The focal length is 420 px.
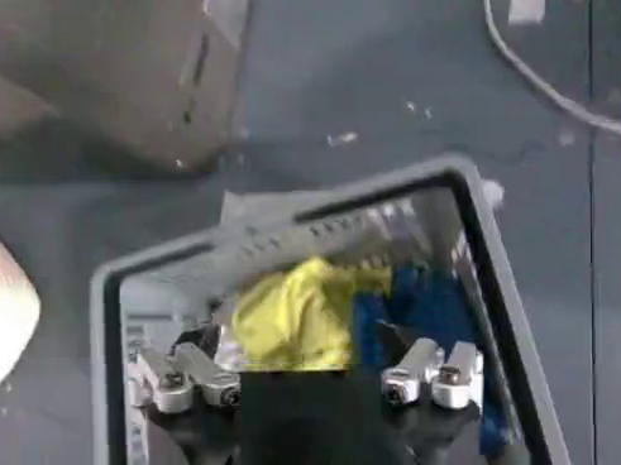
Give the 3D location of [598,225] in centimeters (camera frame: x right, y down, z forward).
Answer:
(29.5, -0.7, 44.8)

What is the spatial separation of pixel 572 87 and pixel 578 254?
186mm

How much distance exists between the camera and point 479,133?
0.498 metres

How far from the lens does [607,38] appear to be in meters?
0.479

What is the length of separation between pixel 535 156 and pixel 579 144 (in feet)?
0.140

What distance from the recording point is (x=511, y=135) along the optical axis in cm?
48.8

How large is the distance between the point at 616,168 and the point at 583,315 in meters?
0.156

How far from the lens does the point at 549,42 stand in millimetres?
497

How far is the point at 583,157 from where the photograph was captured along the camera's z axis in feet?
1.518

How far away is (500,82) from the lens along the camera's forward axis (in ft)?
1.647

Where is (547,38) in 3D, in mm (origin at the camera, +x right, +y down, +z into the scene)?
(270, -223, 498)

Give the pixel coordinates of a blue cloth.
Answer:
(415, 316)

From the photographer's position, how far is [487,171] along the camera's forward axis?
19.22 inches

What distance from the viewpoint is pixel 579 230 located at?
1.478ft
